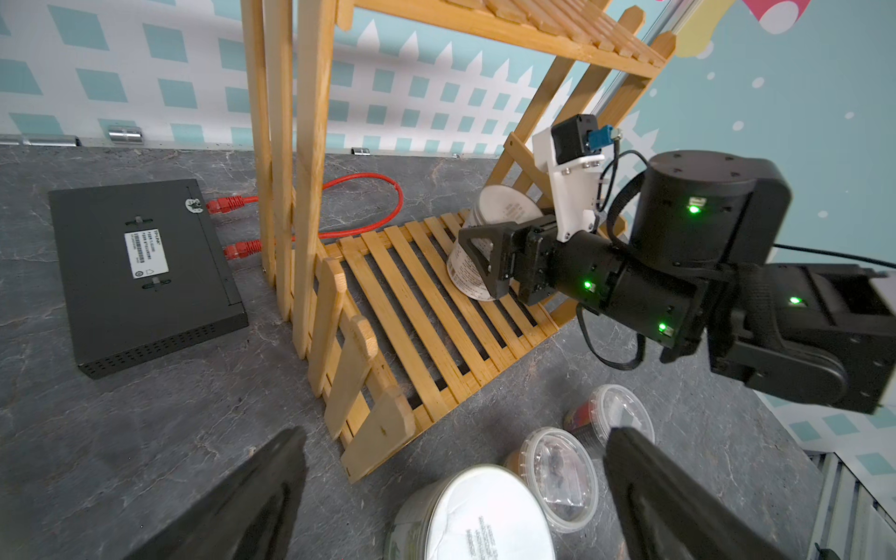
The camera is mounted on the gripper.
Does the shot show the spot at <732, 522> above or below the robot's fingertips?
below
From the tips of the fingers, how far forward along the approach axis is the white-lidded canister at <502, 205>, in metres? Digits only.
0.272
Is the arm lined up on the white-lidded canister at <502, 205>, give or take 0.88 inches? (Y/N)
N
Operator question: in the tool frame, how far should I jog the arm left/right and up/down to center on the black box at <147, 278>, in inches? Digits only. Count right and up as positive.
-9.6, -1.2
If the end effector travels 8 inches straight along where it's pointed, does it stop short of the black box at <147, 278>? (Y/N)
N
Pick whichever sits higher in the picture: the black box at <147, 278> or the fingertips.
the black box at <147, 278>
